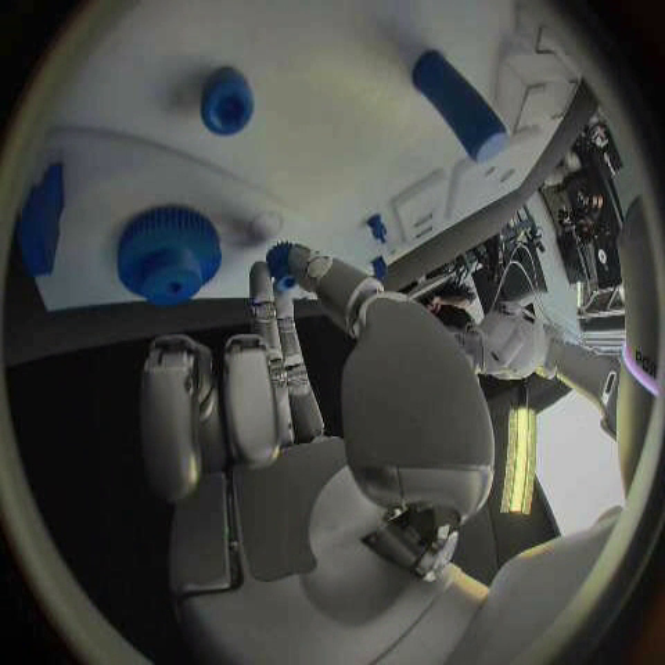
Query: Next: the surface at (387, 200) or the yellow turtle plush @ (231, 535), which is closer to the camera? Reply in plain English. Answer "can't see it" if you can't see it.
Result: can't see it
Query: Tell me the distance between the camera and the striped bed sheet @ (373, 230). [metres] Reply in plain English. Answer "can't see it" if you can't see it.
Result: can't see it
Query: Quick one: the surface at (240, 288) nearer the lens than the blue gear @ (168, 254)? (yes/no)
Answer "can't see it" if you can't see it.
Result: No.
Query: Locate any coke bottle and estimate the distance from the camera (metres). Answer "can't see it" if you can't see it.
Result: can't see it
